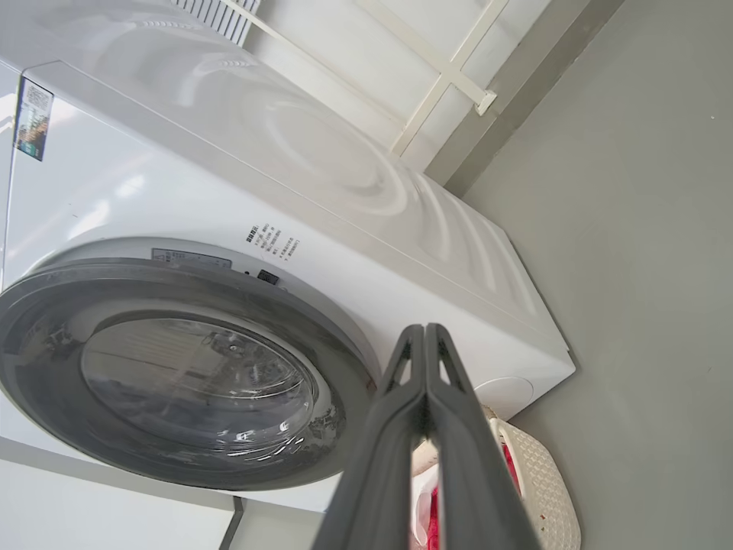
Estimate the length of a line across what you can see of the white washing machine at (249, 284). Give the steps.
True size ≈ 80.8 cm
Opposite edges: (249, 55), (249, 496)
Apparent size = 496 - 55 = 441 px
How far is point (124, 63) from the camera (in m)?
0.42
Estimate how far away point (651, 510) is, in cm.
46.4
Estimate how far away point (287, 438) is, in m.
0.65
